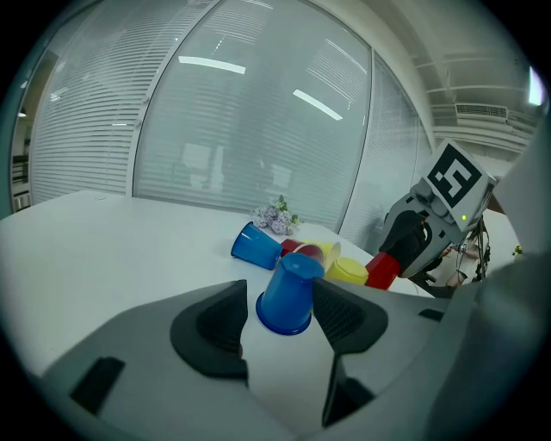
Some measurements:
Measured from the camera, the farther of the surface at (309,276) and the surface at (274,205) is the surface at (274,205).
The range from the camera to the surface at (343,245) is forty-six centimetres.
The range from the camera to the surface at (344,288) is seven centimetres.
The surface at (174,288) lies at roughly thirteen centimetres from the camera.
